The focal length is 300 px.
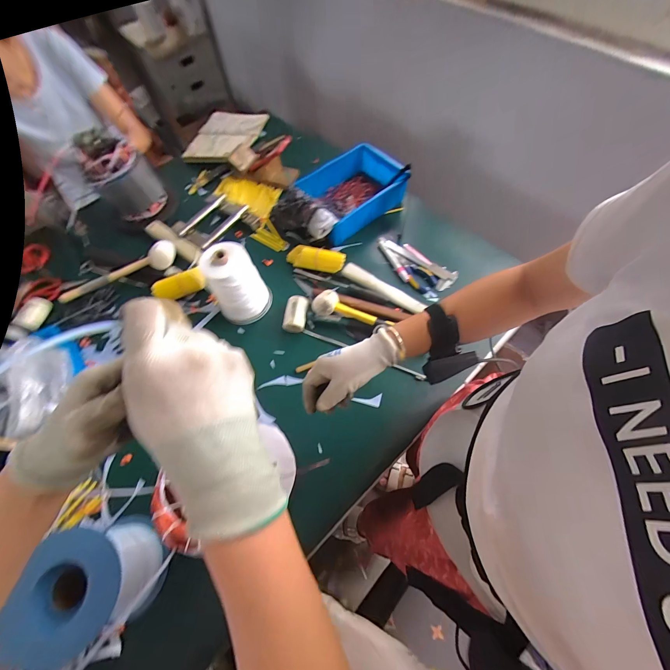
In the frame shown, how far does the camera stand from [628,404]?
0.572 ft

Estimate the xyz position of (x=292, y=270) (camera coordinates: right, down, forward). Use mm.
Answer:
(-115, -174, 803)

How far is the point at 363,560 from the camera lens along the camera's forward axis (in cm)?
113.9

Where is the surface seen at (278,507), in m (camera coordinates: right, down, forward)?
(-0.037, 0.112, 0.195)

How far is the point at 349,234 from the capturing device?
857 millimetres

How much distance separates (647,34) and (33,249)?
5.601ft

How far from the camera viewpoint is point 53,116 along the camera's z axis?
36.71 inches

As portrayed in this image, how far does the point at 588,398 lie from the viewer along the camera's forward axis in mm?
196

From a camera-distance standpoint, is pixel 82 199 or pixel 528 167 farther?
pixel 528 167

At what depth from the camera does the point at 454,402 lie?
508 mm

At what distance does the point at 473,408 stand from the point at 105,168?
3.350 ft

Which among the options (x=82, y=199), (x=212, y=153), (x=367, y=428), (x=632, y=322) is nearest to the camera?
(x=632, y=322)

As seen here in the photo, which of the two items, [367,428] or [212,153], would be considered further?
[212,153]

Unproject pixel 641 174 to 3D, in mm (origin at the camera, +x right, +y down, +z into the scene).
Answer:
(1380, -725, 1352)

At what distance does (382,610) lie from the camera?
0.713 metres

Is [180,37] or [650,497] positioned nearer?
[650,497]

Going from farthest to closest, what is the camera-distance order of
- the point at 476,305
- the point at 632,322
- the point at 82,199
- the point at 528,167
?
the point at 528,167, the point at 82,199, the point at 476,305, the point at 632,322

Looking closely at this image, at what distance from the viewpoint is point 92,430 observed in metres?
0.246

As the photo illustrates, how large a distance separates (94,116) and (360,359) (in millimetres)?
1284

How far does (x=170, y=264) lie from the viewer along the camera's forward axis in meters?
0.797

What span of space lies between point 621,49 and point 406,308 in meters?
0.891

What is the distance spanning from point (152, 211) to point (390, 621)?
126.6cm

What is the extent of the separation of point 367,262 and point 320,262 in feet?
0.413
